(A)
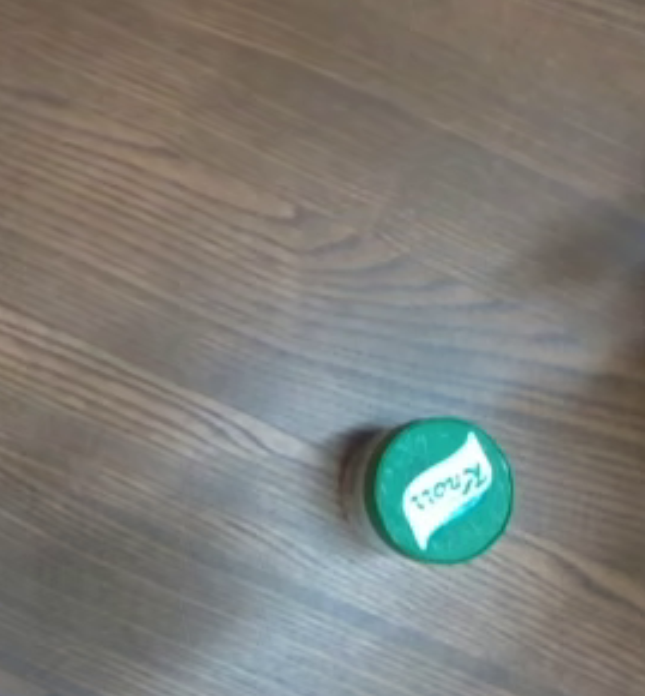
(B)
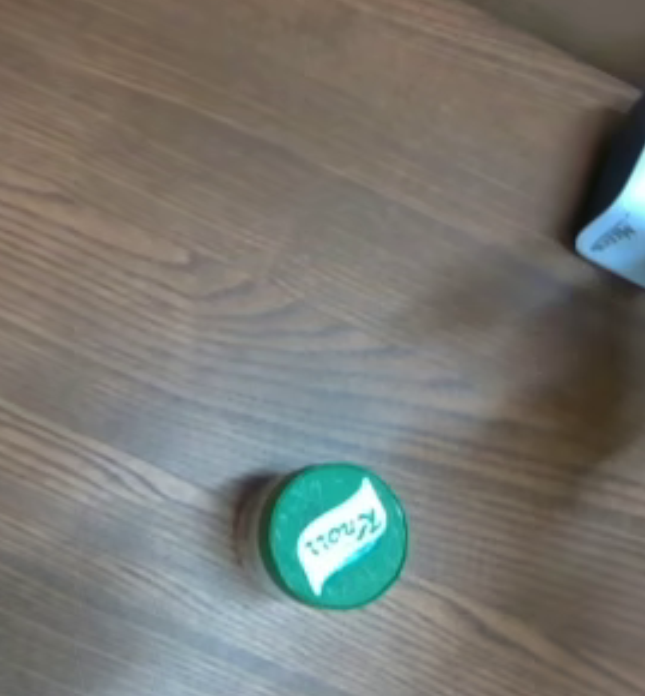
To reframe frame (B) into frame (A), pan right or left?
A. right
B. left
B

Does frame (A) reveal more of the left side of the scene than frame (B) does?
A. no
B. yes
B

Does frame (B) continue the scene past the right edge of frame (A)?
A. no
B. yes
B

